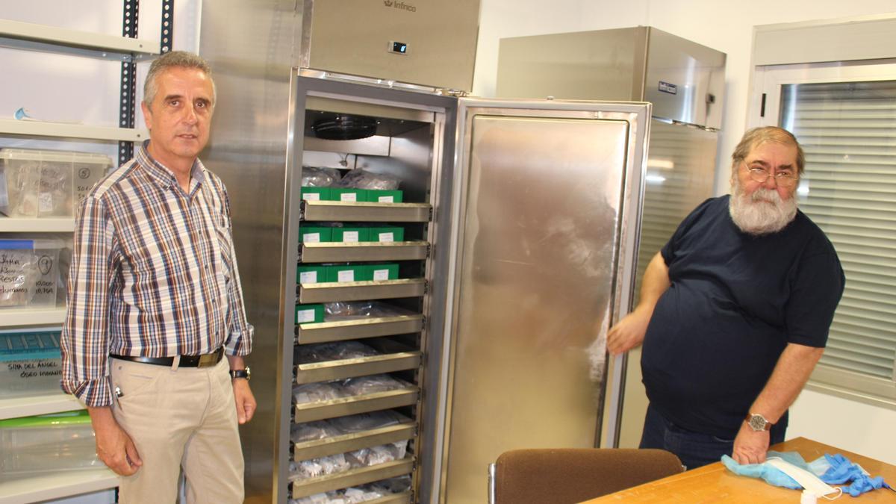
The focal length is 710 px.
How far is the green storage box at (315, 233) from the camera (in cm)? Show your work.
Opposite edges: (299, 234), (332, 234)
Real size ≈ 11.4 cm
Size in pixels = 332 - 299 = 33 px
Depth = focal length × real size / size in pixels = 710 × 11.4 / 33 = 245.3 cm
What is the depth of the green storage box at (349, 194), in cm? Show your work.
Opposite edges: (331, 194), (367, 195)
Real size ≈ 12.3 cm
Size in pixels = √((367 - 331)² + (195 - 194)²) = 36 px
Depth = focal length × real size / size in pixels = 710 × 12.3 / 36 = 242.6 cm
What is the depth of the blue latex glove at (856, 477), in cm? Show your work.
Opposite edges: (809, 463), (893, 489)
Real size ≈ 21.4 cm
Size in pixels = √((893 - 809)² + (489 - 463)²) = 88 px
Depth = focal length × real size / size in pixels = 710 × 21.4 / 88 = 172.7 cm
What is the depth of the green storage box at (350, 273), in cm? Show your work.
Opposite edges: (325, 273), (369, 272)
Real size ≈ 15.9 cm
Size in pixels = √((369 - 325)² + (273 - 272)²) = 44 px
Depth = focal length × real size / size in pixels = 710 × 15.9 / 44 = 256.6 cm
